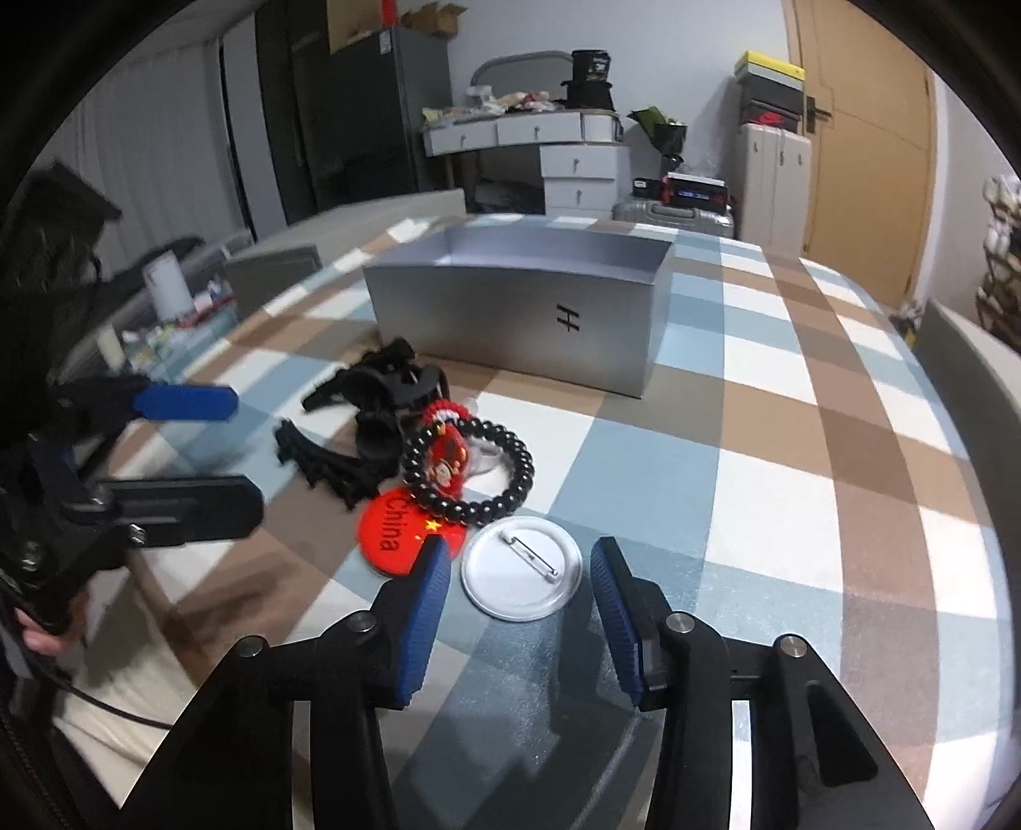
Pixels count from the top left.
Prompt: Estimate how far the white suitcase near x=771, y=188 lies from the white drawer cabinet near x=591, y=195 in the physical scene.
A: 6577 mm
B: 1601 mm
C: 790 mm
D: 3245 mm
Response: C

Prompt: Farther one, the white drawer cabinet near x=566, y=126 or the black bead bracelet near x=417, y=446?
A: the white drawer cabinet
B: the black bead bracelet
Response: A

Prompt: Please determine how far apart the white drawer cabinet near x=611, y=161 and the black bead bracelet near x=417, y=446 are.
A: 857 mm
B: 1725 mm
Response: B

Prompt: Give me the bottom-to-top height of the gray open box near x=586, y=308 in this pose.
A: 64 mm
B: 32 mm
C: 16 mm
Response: A

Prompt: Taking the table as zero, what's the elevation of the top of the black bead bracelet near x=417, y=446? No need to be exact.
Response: 21 mm.

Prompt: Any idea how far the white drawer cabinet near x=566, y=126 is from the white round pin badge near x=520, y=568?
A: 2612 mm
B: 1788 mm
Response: B

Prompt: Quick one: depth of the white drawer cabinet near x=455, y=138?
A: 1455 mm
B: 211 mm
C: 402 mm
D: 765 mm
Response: A

